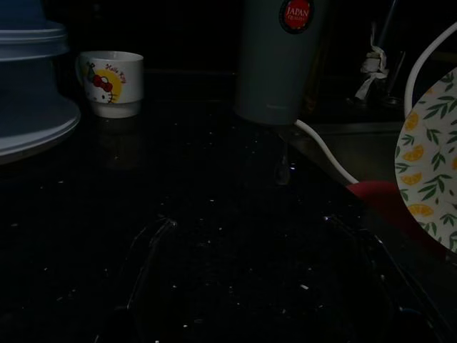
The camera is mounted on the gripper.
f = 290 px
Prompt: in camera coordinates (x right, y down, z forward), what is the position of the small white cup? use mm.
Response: -159, -128, 381

